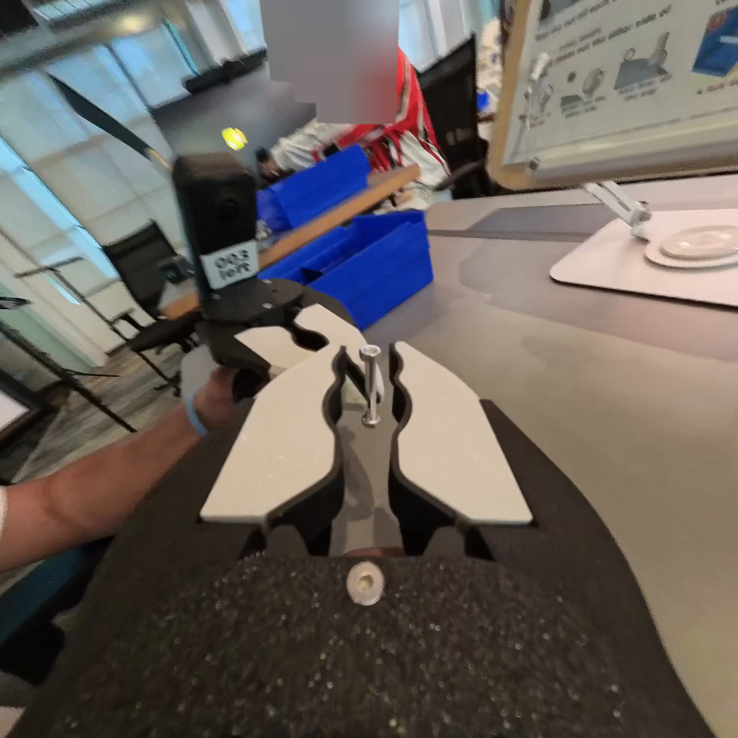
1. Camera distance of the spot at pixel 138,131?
About 366.2cm.
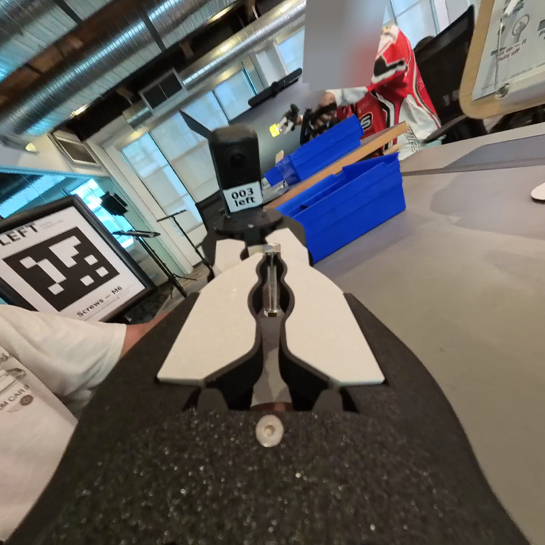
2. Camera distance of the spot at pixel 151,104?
About 363.8cm.
